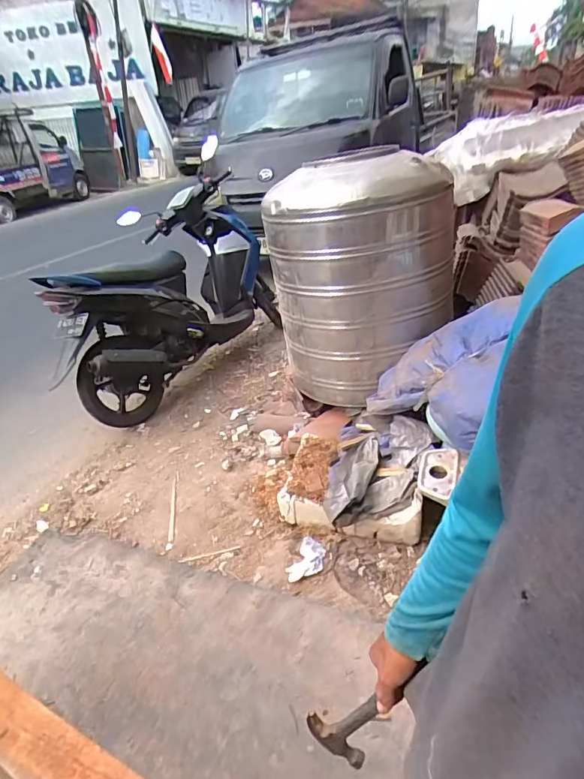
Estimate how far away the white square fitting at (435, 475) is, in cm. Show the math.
Edge pixels: (441, 447), (441, 503)
Actual size ≈ 17.6 cm
Size in pixels = 503 - 447 = 56 px
Focal length ≈ 460 px
Distance = focal length · actual size / size in pixels = 460 · 17.6 / 56 = 144.6 cm
